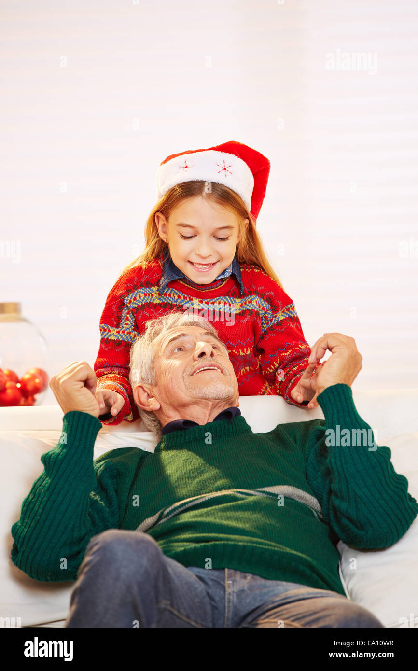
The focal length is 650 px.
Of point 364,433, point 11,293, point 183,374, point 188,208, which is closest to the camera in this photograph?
point 364,433

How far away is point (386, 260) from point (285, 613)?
102 inches

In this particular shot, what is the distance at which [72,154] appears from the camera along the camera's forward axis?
332cm

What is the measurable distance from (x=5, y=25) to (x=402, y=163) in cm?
218

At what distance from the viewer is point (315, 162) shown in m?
3.36

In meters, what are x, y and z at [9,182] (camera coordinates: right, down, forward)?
(-1.02, -0.79, 3.33)

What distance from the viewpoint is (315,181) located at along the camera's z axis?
3352mm

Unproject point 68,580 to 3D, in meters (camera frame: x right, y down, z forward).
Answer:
(-0.29, 0.50, 1.32)

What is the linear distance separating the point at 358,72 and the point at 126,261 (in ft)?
5.14

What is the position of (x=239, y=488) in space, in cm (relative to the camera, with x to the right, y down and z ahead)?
(6, 31, 130)

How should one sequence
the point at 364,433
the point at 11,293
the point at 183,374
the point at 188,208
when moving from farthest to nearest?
the point at 11,293 > the point at 188,208 > the point at 183,374 > the point at 364,433

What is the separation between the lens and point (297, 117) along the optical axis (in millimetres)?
3359

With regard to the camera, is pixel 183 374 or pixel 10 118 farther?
pixel 10 118

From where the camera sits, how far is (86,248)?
10.8 ft

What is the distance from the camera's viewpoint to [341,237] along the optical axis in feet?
11.0

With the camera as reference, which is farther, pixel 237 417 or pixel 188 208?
pixel 188 208

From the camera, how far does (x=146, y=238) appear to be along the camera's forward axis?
2.15 metres

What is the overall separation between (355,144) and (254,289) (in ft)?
5.51

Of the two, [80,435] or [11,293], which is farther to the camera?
[11,293]

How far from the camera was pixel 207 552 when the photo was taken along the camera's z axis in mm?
1140

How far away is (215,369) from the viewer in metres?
1.59

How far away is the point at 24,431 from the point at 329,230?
2126mm

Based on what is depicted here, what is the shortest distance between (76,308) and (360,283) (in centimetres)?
147
